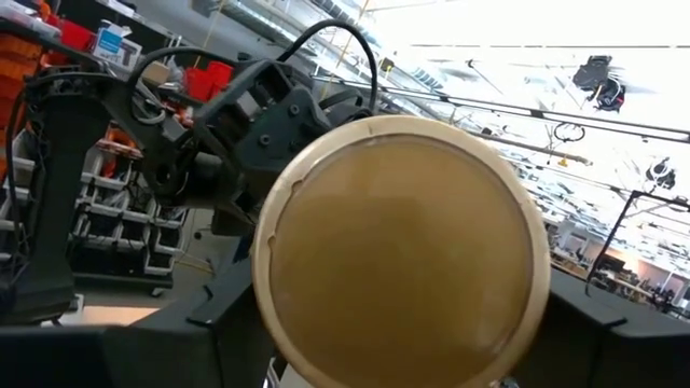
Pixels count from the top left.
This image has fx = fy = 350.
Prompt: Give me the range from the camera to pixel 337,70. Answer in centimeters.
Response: 444.6 cm.

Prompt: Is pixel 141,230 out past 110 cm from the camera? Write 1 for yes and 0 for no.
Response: 1

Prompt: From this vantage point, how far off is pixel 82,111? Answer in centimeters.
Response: 40.8 cm.

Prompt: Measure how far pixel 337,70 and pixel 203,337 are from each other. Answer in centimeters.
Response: 467.3 cm.

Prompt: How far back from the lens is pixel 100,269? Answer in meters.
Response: 1.948 m.

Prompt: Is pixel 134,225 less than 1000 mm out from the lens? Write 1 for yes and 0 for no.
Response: 0

